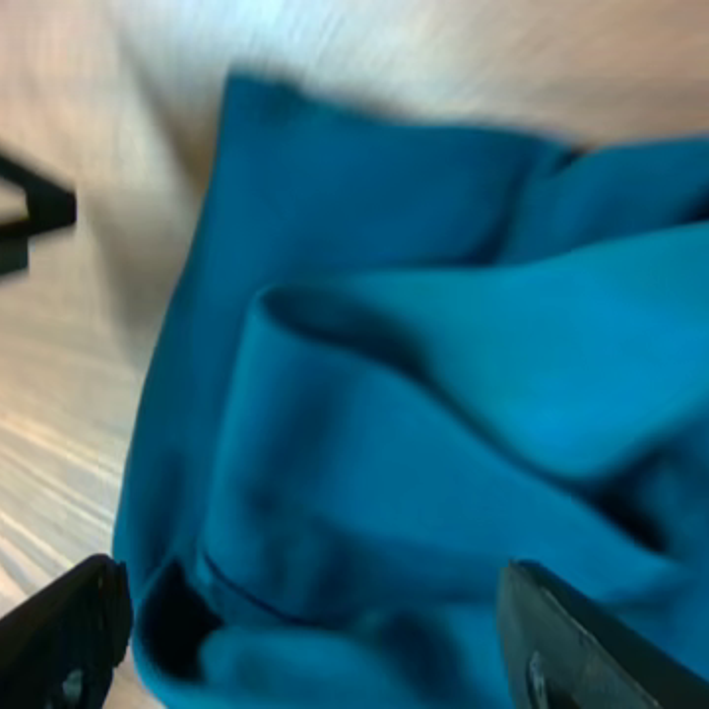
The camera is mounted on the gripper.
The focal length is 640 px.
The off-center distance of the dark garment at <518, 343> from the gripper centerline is 2.6 in to the right.
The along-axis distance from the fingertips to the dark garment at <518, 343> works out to 4.6 in.
